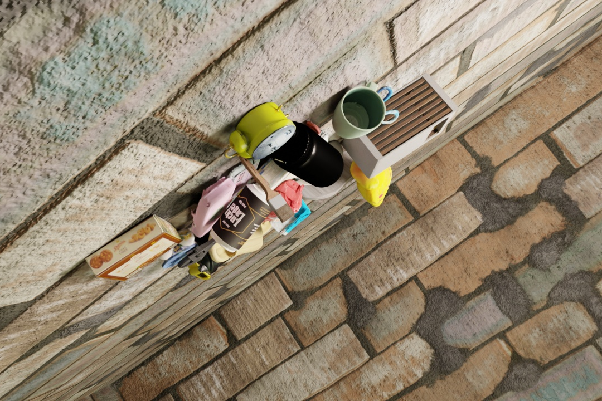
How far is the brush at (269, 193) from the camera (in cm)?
87.9
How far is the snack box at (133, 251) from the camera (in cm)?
95.0
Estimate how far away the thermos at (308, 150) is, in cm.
92.9
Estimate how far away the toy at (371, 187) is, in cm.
132.5
